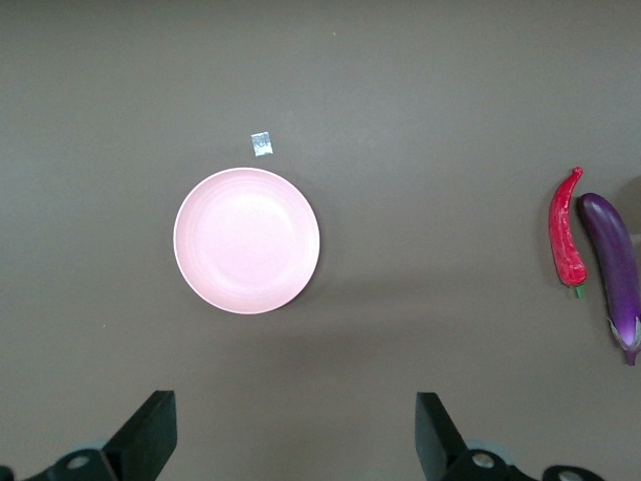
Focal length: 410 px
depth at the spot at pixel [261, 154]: 55.7 cm
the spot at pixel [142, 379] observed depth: 59.3 cm
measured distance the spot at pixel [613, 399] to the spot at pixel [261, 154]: 60.9 cm
